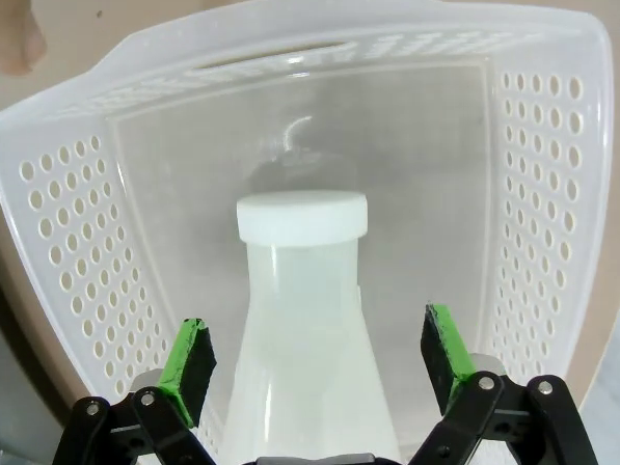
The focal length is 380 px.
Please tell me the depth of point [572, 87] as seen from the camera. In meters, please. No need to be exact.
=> Roughly 0.10 meters.
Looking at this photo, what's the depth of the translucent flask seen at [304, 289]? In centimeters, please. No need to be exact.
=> Around 13 centimeters.
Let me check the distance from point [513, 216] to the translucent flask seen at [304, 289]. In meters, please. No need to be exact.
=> 0.11 meters or so.
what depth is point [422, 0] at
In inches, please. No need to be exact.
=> Roughly 3 inches from the viewpoint.
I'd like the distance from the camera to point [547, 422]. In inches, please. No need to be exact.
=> It's roughly 3 inches from the lens.
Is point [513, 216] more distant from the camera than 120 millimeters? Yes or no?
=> Yes.
